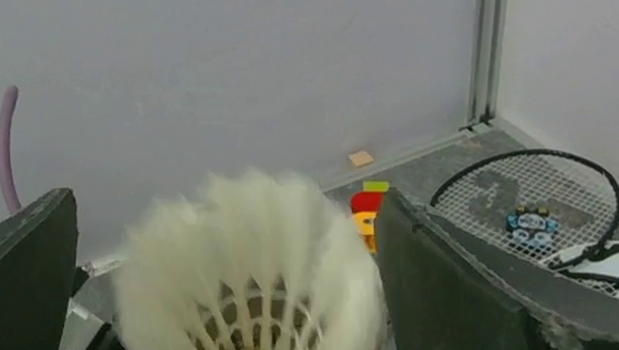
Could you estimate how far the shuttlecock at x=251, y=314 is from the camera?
The depth is 0.175 m.
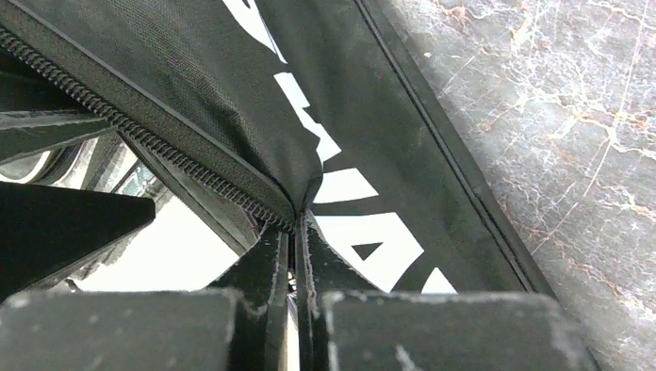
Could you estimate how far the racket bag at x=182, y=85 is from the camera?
The depth is 0.129 m.
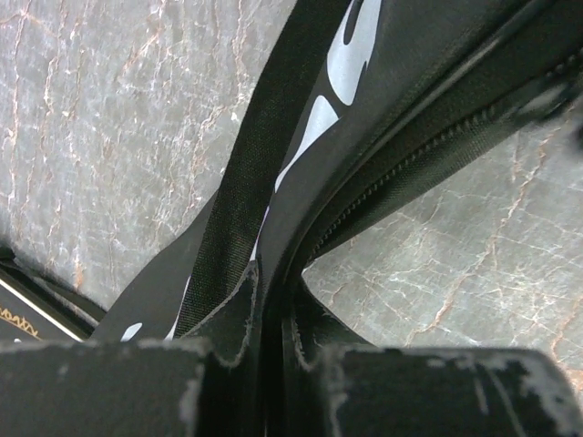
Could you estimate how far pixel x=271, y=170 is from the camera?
The depth is 0.161 m.
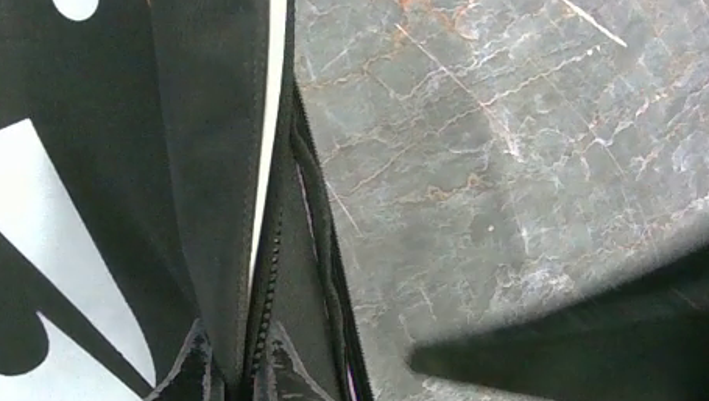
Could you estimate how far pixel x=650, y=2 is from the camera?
The depth is 0.394 m.
